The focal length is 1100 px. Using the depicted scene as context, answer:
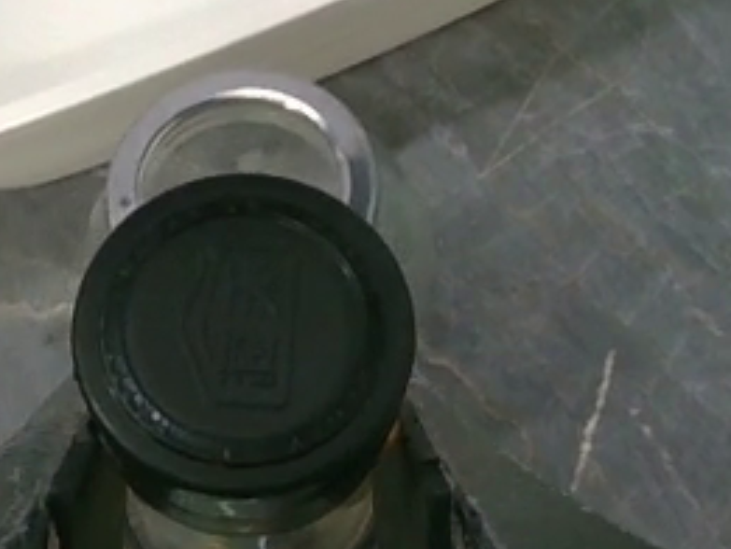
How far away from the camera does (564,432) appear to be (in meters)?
0.36

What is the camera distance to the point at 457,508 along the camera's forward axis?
94 millimetres

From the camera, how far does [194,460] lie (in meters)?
0.10

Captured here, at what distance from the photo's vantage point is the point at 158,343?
0.10 metres

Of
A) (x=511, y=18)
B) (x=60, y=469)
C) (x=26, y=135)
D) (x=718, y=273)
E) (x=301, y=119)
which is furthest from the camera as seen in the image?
(x=511, y=18)

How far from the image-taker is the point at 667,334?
0.37 m

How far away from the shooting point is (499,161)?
15.46 inches

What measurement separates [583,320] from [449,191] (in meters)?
0.06

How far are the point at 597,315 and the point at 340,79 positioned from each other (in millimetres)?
125

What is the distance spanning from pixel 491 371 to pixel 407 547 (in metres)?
0.26

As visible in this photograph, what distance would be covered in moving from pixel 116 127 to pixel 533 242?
5.76 inches

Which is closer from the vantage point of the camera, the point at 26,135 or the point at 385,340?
the point at 385,340

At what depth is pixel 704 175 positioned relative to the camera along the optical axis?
39.3 centimetres

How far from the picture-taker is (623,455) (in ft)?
1.17

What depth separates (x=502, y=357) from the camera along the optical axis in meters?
0.37

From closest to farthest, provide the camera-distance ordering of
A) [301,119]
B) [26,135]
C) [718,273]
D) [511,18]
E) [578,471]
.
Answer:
[301,119] < [26,135] < [578,471] < [718,273] < [511,18]

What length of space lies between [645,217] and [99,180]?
0.629 ft

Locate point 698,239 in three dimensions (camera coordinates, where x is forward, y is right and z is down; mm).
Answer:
(384, 113, -12)

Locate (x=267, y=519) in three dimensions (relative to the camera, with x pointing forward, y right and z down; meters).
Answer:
(0.104, -0.009, 0.023)

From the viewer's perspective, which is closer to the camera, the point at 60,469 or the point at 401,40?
the point at 60,469

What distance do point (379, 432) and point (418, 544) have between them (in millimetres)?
12

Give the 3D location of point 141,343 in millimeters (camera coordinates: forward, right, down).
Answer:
(101, -21, 6)

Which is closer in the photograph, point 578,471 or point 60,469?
point 60,469
